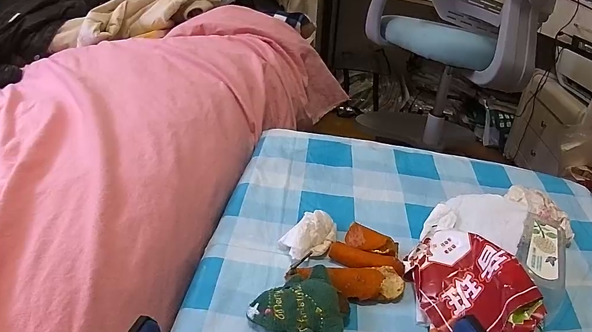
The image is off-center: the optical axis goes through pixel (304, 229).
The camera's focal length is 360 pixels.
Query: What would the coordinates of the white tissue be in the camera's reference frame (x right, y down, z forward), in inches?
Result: (0.2, 0.5, 12.3)
